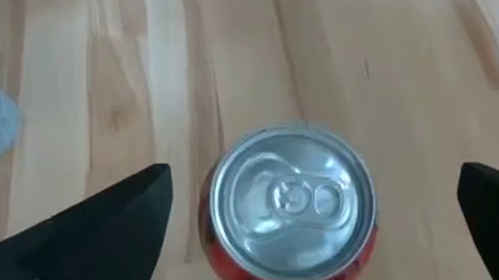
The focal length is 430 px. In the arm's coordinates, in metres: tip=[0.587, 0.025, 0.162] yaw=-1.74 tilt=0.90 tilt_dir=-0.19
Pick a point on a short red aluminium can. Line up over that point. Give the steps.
Short red aluminium can: pixel (292, 212)
Spot straight below the gripper: (315, 221)
Offset right in the image ≈ -0.007 m
Offset up in the image ≈ 0.002 m
Image right, in the arm's axes = (cos(yaw), sin(yaw)) = (cos(-1.74), sin(-1.74)) = (-0.168, -0.986)
Image up, in the arm's axes = (-sin(yaw), cos(yaw)) = (0.986, -0.168)
Move = offset right × image right + offset up × image up = -0.007 × (-0.168, -0.986) + 0.002 × (0.986, -0.168) = (0.003, 0.007) m
New position = tip + move = (0.587, 0.025) + (0.003, 0.007) = (0.590, 0.032) m
Distance to move = √(0.003² + 0.007²) = 0.008 m
Already lined up (within 0.02 m)? 0.008 < 0.02, so yes
